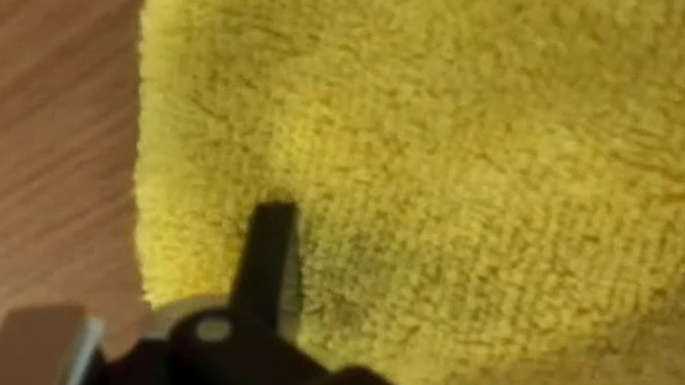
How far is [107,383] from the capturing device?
11.5 centimetres

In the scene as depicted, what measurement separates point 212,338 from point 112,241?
0.241ft

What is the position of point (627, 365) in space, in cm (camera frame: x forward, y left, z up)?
(16.4, -5.2, -3.1)

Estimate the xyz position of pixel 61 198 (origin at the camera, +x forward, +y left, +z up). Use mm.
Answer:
(179, 54, -1)

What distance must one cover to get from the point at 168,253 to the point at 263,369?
0.06 metres

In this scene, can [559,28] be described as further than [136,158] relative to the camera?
No

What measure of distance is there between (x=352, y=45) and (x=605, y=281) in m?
0.06

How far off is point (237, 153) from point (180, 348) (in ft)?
0.16

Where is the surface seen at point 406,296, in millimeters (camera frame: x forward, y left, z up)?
(162, -12, -18)

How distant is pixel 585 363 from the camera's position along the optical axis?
16.4 cm

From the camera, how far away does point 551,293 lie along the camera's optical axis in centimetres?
15.7

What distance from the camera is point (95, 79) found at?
16.5cm

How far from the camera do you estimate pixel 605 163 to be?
5.77 inches

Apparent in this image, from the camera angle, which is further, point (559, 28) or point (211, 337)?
point (559, 28)

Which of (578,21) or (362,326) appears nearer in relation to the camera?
(578,21)

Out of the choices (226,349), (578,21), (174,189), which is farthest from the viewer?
(174,189)

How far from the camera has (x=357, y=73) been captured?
146 millimetres

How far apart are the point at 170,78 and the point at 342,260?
0.141 ft

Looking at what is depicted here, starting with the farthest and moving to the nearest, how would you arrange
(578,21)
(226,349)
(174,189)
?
(174,189) > (578,21) > (226,349)

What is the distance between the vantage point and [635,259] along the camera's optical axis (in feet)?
0.50

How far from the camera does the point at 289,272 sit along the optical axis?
139 mm

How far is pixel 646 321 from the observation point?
0.520 ft

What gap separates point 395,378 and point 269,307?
0.05 m
